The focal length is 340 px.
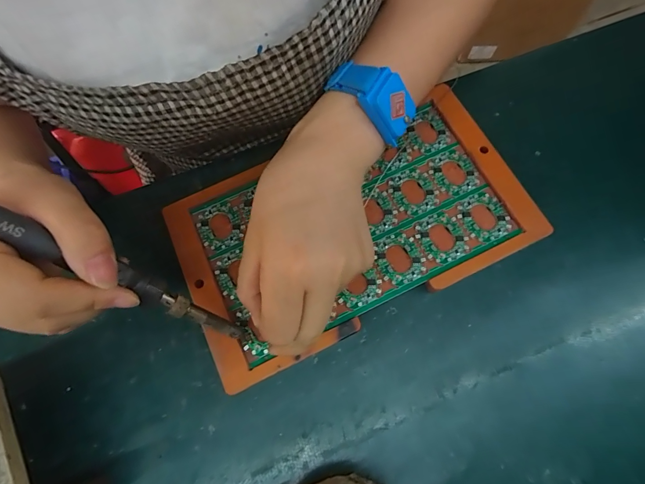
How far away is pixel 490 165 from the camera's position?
0.818ft

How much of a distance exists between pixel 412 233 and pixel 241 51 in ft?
0.507

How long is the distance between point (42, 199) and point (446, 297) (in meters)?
0.240

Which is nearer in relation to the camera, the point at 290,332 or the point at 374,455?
the point at 290,332

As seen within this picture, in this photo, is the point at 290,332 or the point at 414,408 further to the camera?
the point at 414,408

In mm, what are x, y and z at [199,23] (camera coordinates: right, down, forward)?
(-60, -107, 167)

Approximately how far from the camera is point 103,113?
18.7cm

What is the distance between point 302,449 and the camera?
0.703 ft

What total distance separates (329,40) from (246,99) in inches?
2.10

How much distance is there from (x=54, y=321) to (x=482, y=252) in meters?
0.247

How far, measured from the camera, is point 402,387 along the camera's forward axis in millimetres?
222

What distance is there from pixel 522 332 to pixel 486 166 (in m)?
0.119

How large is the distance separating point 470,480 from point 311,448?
98 mm

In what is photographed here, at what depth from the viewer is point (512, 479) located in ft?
0.671

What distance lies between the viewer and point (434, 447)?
212 mm

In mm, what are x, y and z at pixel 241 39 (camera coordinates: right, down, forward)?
(-40, -101, 170)

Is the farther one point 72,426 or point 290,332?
point 72,426

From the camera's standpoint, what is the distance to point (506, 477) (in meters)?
0.205

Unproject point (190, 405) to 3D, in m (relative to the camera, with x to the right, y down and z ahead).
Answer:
(-0.086, 0.107, 0.224)

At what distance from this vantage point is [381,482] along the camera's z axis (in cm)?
20.7

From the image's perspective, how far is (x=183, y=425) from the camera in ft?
0.725
